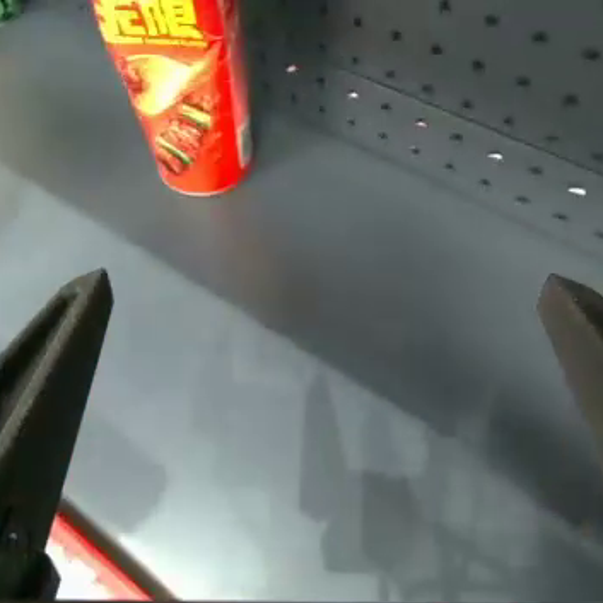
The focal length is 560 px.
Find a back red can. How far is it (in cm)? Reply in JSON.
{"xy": [173, 36], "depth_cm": 28.4}
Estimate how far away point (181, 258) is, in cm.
36.9
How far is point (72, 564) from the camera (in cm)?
28.5
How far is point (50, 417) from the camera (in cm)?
9.0
